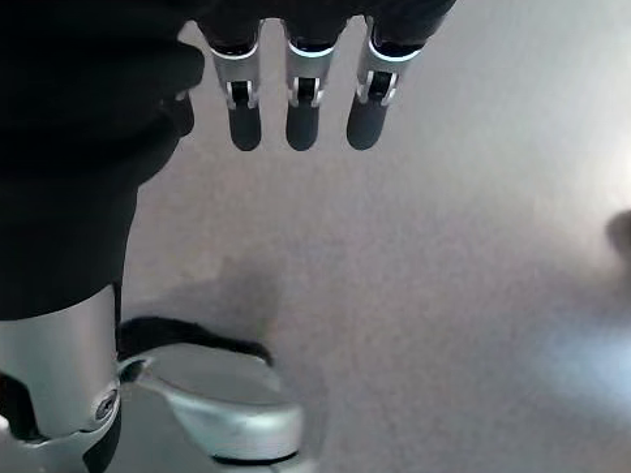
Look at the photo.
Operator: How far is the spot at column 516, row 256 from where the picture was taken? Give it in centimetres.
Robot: The spot at column 516, row 256 sits about 68.4 cm away.
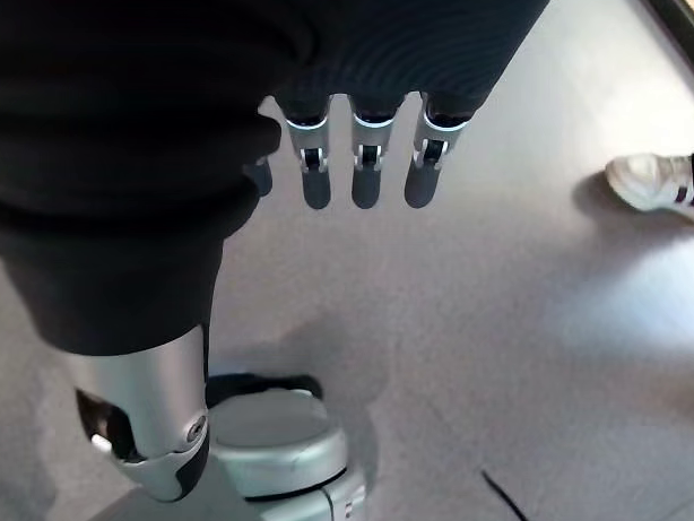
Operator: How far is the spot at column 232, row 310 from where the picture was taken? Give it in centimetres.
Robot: The spot at column 232, row 310 sits about 55.7 cm away.
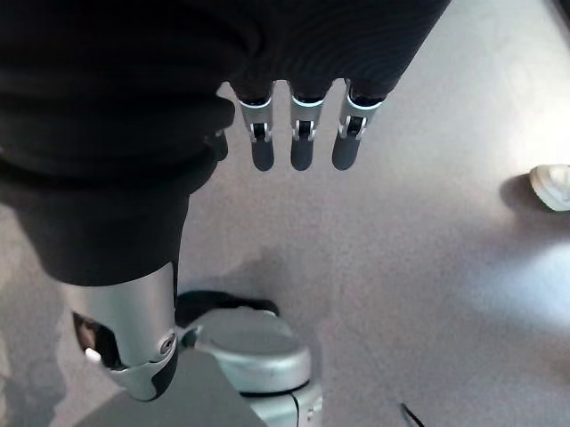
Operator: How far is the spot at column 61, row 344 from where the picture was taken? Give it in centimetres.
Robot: The spot at column 61, row 344 sits about 50.0 cm away.
